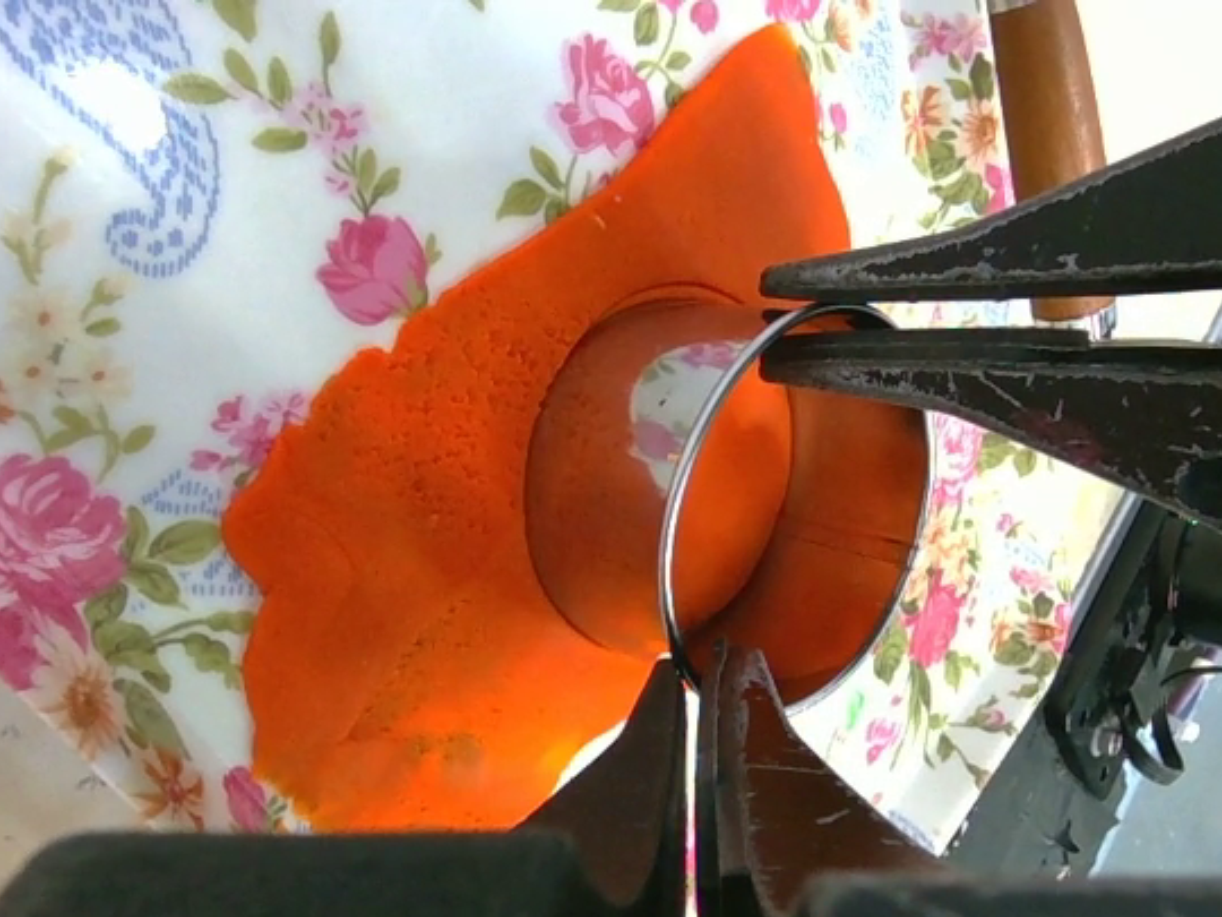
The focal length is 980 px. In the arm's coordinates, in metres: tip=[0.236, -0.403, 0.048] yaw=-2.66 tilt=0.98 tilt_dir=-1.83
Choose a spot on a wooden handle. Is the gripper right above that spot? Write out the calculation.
Wooden handle: pixel (1048, 103)
Where the gripper would land: (603, 635)
Offset right in the picture ≈ 0.134 m
Offset up in the picture ≈ 0.106 m
Picture right, in the arm's axes = (cos(yaw), sin(yaw)) = (cos(-2.66), sin(-2.66)) = (-0.886, -0.463)
Picture up, in the arm's axes = (-sin(yaw), cos(yaw)) = (0.463, -0.886)
Move = offset right × picture right + offset up × picture up = 0.134 × (-0.886, -0.463) + 0.106 × (0.463, -0.886) = (-0.070, -0.156) m
Goal = tip + move = (0.236, -0.403) + (-0.070, -0.156) = (0.166, -0.559) m
Length of the move = √((-0.070)² + (-0.156)²) = 0.171 m
Lined up (within 0.02 m)? 0.171 ≥ 0.02, so no
